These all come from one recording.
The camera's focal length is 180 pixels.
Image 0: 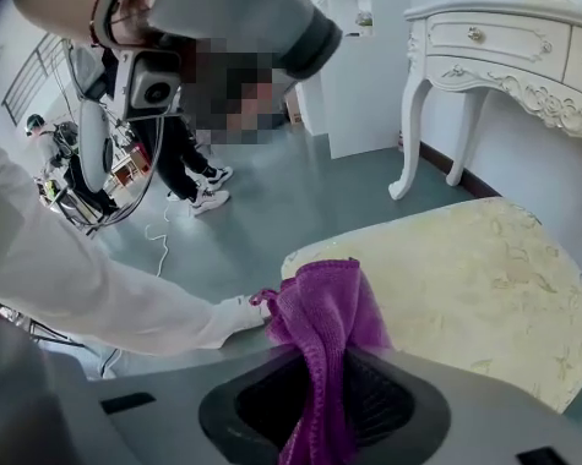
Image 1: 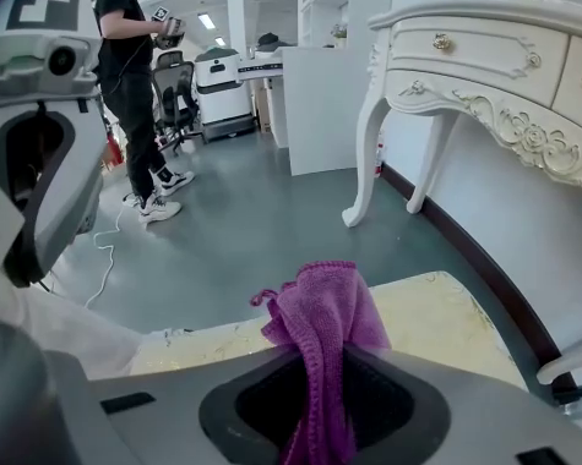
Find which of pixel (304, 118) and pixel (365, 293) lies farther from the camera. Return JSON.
{"estimate": "pixel (304, 118)"}

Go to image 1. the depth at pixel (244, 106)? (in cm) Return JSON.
{"estimate_cm": 215.2}

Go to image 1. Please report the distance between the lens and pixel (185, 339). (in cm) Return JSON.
{"estimate_cm": 13.6}

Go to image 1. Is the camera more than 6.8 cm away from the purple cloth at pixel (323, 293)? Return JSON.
{"estimate": true}

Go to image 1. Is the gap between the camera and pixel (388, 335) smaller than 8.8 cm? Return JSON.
{"estimate": false}

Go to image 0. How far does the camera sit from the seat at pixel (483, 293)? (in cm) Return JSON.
{"estimate_cm": 9.6}

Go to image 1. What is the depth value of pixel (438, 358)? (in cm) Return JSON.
{"estimate_cm": 8.8}

